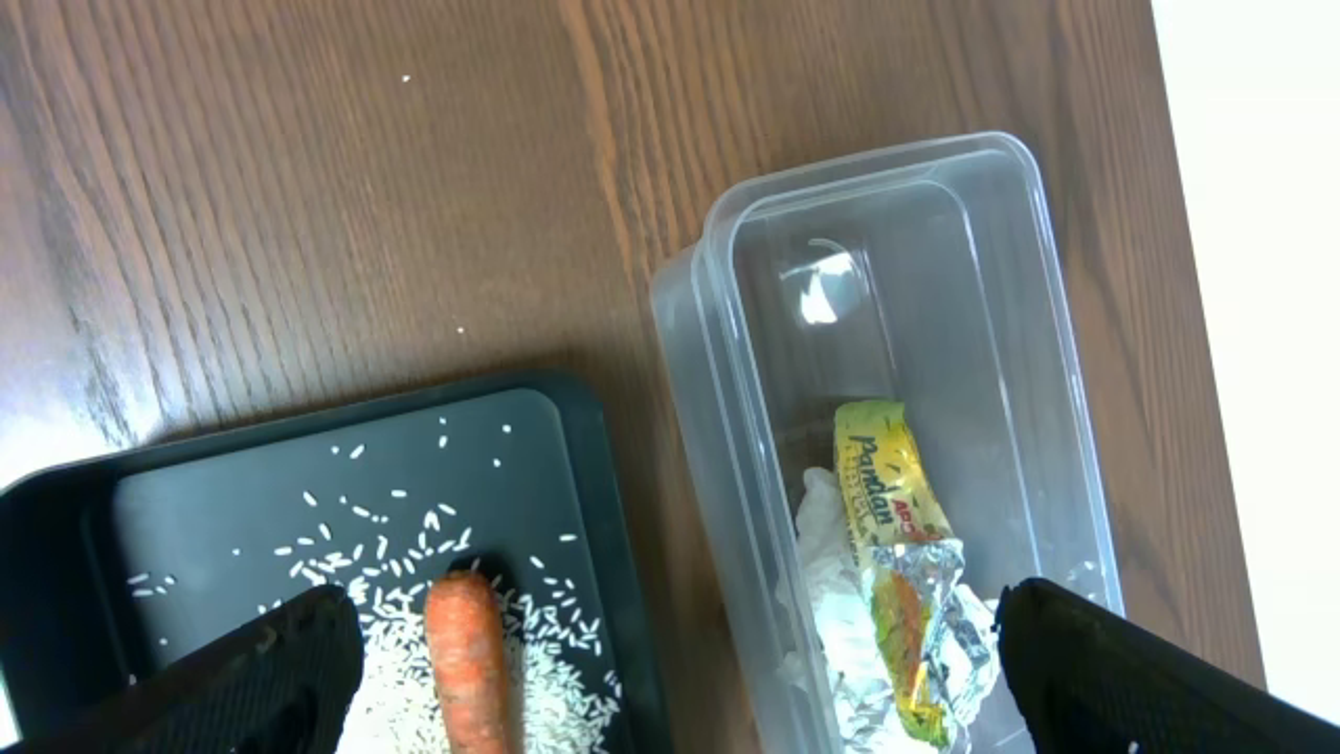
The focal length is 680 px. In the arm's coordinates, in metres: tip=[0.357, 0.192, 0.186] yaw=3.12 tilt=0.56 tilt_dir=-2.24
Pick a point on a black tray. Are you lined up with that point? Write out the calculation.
Black tray: at (155, 509)
Going straight down, the gripper lands at: (500, 452)
Gap right in the image ≈ -0.120 m
Gap up in the image ≈ -0.018 m
Image right, in the arm's axes = (cos(yaw), sin(yaw)) = (cos(3.12), sin(3.12)) = (-1.000, 0.022)
Image up, in the arm's axes = (-sin(yaw), cos(yaw)) = (-0.022, -1.000)
Move = gap right × image right + gap up × image up = -0.120 × (-1.000, 0.022) + (-0.018) × (-0.022, -1.000) = (0.120, 0.015) m
New position = tip + move = (0.357, 0.192) + (0.120, 0.015) = (0.477, 0.207) m
Distance to move = √(0.120² + 0.015²) = 0.121 m
Lined up (within 0.02 m)? 0.121 ≥ 0.02, so no
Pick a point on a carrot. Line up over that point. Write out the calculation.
Carrot: at (463, 625)
Going straight down, the gripper lands at: (500, 452)
Gap right in the image ≈ -0.016 m
Gap up in the image ≈ -0.060 m
Image right, in the arm's axes = (cos(yaw), sin(yaw)) = (cos(3.12), sin(3.12)) = (-1.000, 0.022)
Image up, in the arm's axes = (-sin(yaw), cos(yaw)) = (-0.022, -1.000)
Move = gap right × image right + gap up × image up = -0.016 × (-1.000, 0.022) + (-0.060) × (-0.022, -1.000) = (0.017, 0.060) m
New position = tip + move = (0.357, 0.192) + (0.017, 0.060) = (0.374, 0.252) m
Distance to move = √(0.017² + 0.060²) = 0.062 m
Lined up already (within 0.02 m)? 0.062 ≥ 0.02, so no
